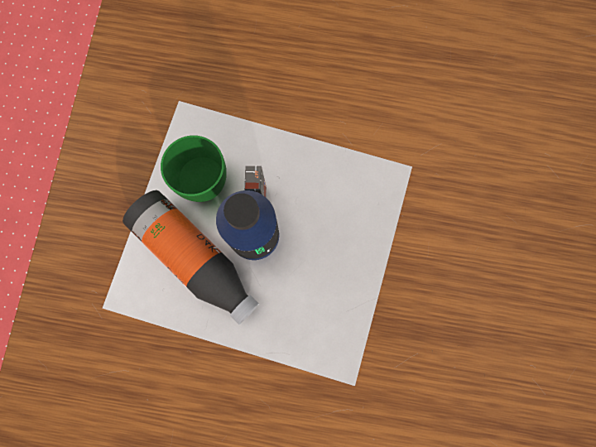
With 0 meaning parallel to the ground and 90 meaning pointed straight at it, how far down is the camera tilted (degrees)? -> 79
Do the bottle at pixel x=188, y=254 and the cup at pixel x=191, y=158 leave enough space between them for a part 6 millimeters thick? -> yes
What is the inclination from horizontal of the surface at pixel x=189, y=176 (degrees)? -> 0
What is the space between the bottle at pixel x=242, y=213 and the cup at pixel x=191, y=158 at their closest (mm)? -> 28
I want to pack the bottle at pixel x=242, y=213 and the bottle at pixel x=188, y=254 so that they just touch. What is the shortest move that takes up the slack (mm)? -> 10
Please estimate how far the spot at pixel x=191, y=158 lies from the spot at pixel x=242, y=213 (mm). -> 171
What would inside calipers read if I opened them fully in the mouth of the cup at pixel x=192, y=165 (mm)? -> 62
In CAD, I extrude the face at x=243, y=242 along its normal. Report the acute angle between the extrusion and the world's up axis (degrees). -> 60
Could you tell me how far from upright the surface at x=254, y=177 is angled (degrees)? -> 90
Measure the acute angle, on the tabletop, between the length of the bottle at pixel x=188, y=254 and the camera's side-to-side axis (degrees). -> 44
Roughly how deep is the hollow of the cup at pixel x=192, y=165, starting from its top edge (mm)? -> 48
